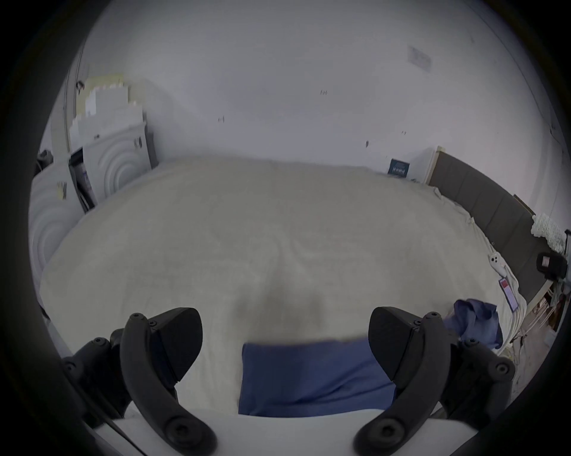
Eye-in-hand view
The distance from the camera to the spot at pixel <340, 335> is 0.244m.
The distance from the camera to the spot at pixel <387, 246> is 0.425m.
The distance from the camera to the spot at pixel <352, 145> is 0.991m.
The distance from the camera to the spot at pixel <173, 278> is 0.298m.
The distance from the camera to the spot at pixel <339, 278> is 0.341m.
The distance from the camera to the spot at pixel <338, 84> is 0.750m.
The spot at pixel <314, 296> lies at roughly 0.305m from the camera.
